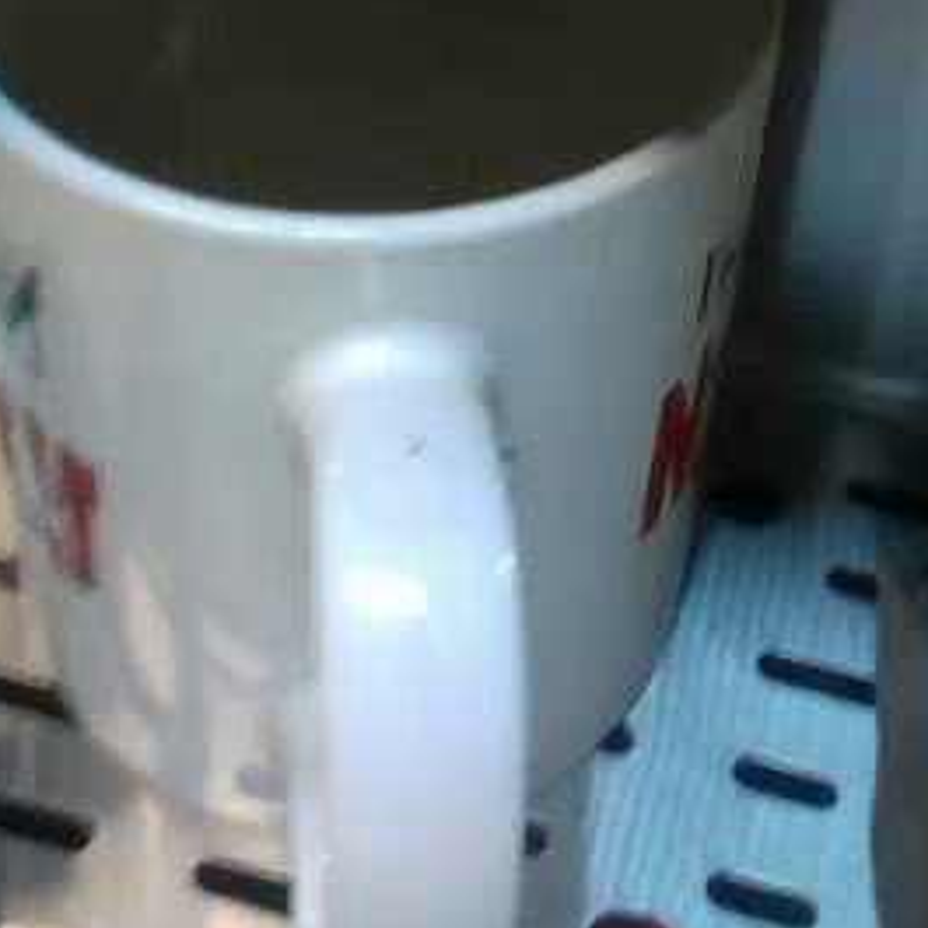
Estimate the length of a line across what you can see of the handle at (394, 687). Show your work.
Real size ≈ 1.6 cm
Endpoints: (318, 689), (524, 685)
Size in the image = √((524 - 318)² + (689 - 685)²) = 206 px
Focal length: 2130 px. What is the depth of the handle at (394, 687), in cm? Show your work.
Distance = focal length · real size / size in the image = 2130 · 1.6 / 206 = 16.5 cm
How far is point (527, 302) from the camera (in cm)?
18.2
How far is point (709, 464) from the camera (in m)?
0.279
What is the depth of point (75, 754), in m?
0.246
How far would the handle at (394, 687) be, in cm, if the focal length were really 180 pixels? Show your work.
Distance = focal length · real size / size in the image = 180 · 1.6 / 206 = 1.4 cm
